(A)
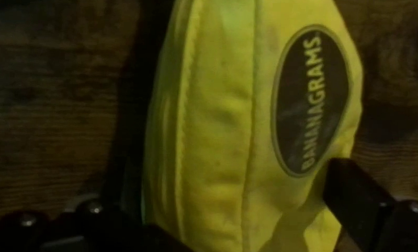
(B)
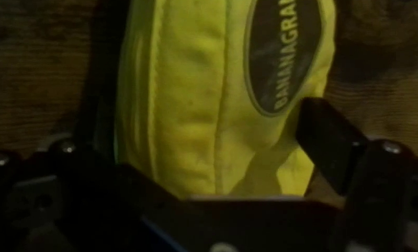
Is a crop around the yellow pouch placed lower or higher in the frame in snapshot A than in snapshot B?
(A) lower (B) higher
A
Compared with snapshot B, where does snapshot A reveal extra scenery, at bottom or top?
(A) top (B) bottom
A
